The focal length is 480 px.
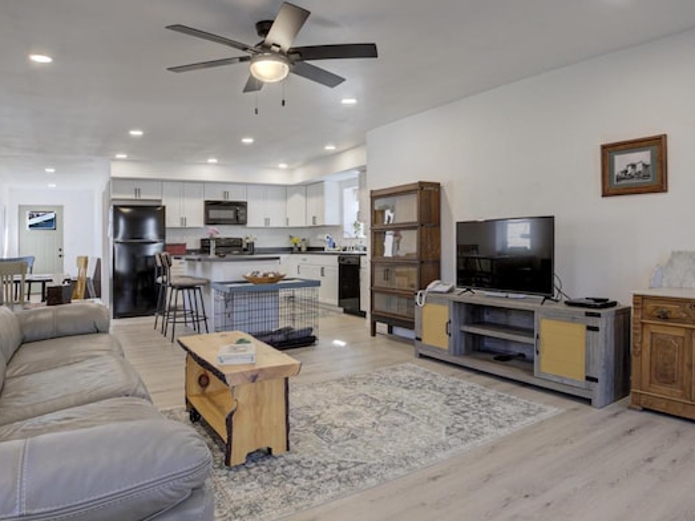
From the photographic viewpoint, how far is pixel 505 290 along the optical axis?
13.1ft

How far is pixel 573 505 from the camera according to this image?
204 cm

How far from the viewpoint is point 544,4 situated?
281cm

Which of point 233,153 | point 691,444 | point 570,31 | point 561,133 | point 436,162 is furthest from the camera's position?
point 233,153

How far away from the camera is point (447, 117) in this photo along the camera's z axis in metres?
4.92

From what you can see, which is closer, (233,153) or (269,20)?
(269,20)

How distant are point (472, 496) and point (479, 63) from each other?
10.2 ft

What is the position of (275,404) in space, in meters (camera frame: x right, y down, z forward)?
(-0.36, 0.74, 2.50)

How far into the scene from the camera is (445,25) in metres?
3.10

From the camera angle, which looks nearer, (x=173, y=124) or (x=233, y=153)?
(x=173, y=124)

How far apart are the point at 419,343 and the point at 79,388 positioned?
311 cm

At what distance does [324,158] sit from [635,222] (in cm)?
516

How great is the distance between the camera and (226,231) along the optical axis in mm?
9029

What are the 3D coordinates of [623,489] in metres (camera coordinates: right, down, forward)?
(1.25, 1.03, 2.16)

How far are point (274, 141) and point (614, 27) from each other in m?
4.45

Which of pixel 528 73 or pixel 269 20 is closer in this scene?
pixel 269 20

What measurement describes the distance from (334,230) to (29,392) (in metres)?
6.77

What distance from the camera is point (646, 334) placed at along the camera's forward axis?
9.98ft

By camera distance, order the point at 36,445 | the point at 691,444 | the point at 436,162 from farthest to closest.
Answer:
the point at 436,162 → the point at 691,444 → the point at 36,445

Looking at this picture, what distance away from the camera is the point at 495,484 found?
2.22 m

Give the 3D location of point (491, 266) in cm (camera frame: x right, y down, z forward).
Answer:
(124, 5, 412)

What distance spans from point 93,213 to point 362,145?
8.83m

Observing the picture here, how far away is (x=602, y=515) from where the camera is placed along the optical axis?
1.96 metres
